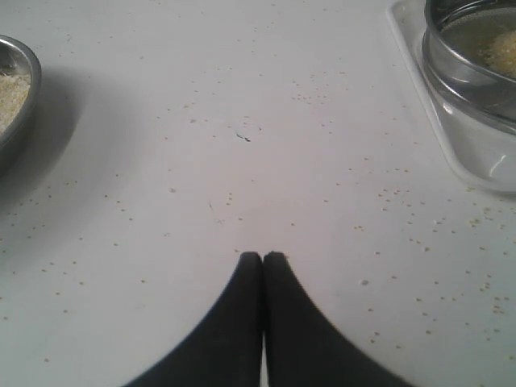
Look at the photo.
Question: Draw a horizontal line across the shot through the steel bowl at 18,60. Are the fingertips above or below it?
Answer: below

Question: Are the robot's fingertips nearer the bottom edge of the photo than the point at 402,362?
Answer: no

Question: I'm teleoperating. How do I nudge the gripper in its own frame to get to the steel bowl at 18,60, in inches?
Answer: 8.6 inches left, 1.7 inches up and 10.9 inches forward

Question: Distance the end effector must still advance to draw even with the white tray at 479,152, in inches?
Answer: 7.2 inches

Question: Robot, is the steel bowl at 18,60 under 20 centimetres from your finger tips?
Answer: no

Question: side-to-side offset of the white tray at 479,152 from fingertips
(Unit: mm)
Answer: 163 millimetres right

